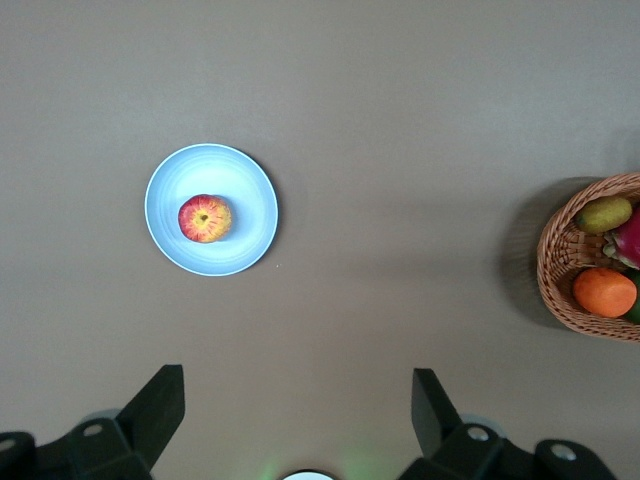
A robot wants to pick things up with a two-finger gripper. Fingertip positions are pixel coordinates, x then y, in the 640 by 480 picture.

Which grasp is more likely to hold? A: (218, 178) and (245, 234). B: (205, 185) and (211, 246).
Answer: B

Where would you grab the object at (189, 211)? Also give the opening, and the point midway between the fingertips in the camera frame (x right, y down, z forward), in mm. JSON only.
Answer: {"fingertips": [[194, 188], [222, 245]], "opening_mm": 90, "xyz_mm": [-167, -39, 565]}

